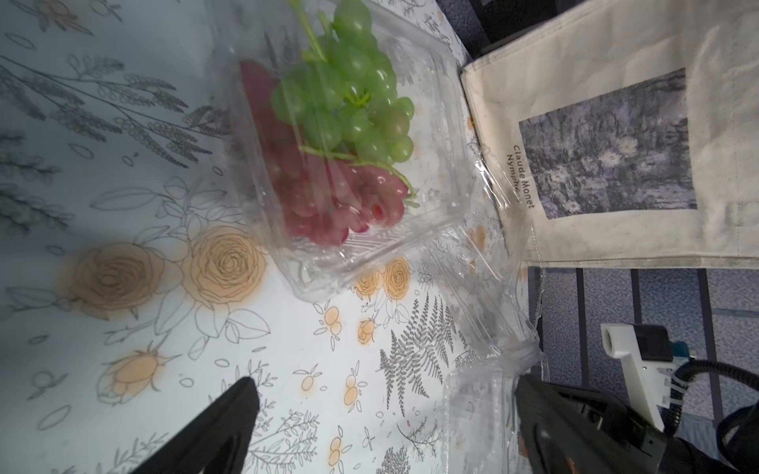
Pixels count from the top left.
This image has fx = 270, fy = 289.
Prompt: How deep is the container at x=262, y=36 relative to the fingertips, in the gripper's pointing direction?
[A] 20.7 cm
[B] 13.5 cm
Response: [B] 13.5 cm

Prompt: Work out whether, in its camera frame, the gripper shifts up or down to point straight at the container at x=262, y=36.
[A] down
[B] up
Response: [B] up

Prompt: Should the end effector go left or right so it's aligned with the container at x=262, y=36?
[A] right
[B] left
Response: [B] left

